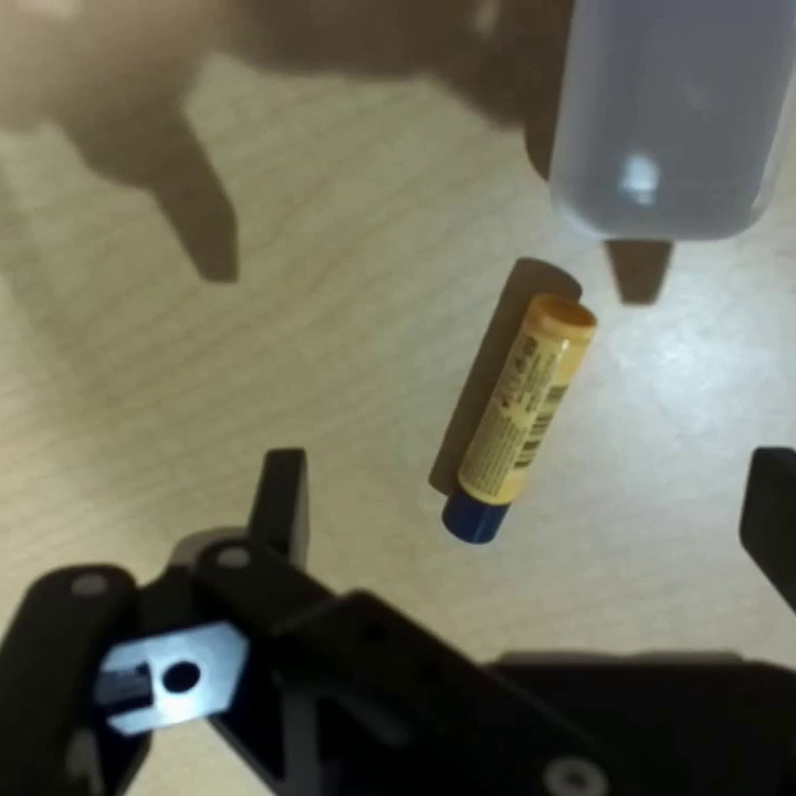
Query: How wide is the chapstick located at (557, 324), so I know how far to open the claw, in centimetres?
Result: 1.5 cm
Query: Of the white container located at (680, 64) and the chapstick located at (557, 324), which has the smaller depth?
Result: the white container
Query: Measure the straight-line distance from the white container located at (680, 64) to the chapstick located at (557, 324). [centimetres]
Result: 5.8 cm
